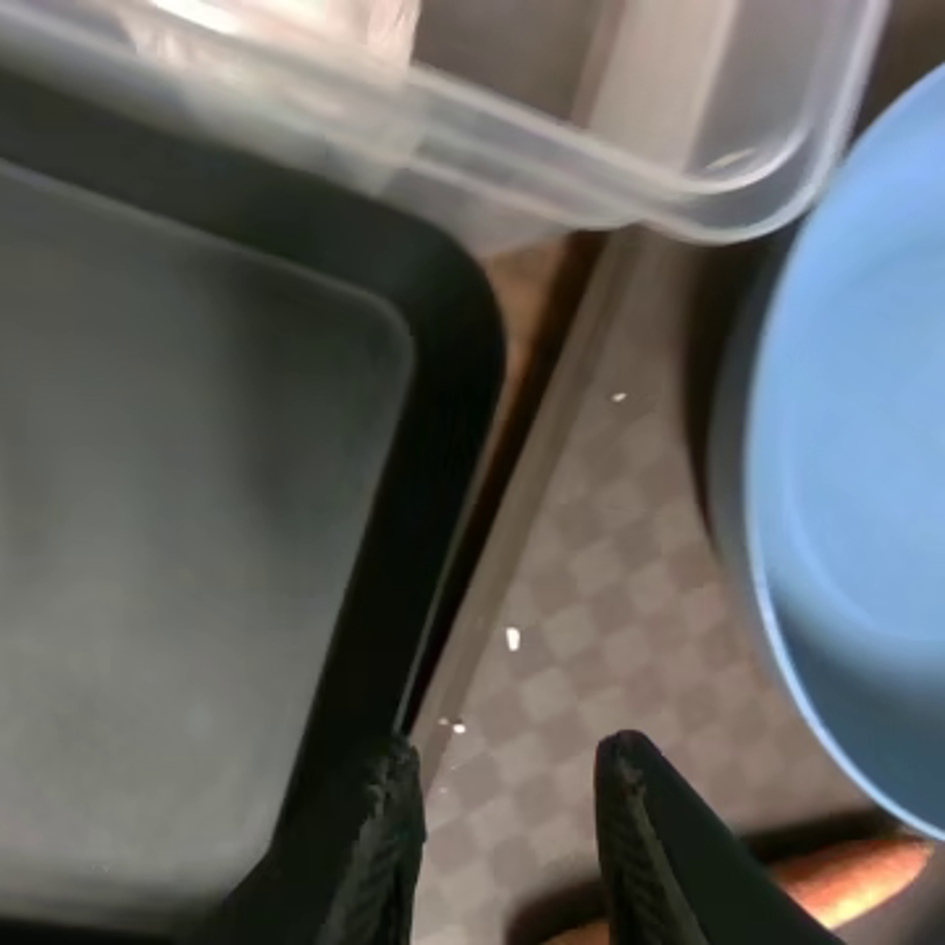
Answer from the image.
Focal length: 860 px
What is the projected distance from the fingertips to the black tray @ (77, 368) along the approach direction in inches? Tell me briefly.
4.0 inches.
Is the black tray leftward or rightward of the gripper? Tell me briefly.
Pretty sure it's left.
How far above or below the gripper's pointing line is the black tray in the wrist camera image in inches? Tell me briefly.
Moving 0.5 inches up aligns it.
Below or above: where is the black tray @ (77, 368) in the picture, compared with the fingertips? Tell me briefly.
In the picture, the black tray @ (77, 368) is above the fingertips.
